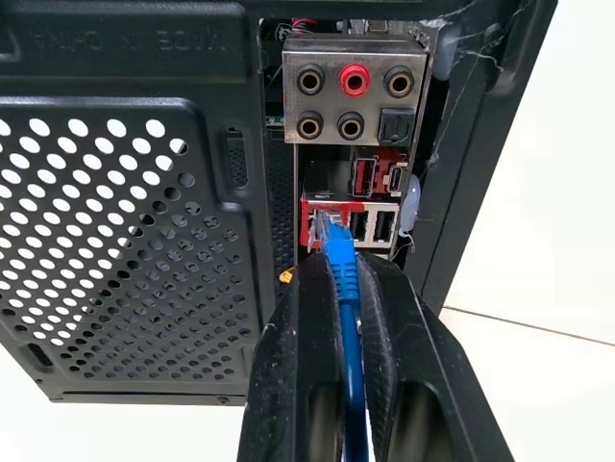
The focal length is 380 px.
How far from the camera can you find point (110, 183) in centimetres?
11.6

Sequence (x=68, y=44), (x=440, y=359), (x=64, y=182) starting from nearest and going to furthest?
(x=440, y=359)
(x=68, y=44)
(x=64, y=182)

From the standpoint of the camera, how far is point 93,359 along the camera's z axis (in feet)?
0.574

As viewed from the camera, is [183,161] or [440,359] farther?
[183,161]

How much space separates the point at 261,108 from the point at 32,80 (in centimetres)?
5.9

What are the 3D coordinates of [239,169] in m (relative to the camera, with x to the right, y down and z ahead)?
(-0.019, -0.019, 0.118)

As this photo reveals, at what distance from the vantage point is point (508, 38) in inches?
3.44

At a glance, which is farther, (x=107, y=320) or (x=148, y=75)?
(x=107, y=320)

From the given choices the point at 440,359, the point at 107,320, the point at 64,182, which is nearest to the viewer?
the point at 440,359

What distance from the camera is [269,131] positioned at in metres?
0.112

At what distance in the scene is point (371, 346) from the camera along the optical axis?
0.071m

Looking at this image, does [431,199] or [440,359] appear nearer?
[440,359]

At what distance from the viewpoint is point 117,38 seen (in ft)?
0.291

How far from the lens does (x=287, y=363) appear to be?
61mm

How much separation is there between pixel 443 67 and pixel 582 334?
23.8 centimetres

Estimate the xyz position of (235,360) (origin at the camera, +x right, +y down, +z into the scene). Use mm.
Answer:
(-31, 60, 177)

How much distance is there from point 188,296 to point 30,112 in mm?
81

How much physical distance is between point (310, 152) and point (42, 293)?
118mm

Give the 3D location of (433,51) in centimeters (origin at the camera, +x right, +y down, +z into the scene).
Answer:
(3.3, -4.6, 9.6)

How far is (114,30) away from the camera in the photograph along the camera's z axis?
88 millimetres

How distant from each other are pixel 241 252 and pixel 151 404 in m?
0.124

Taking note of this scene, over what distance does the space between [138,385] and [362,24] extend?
0.613ft

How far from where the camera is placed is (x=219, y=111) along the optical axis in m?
0.103
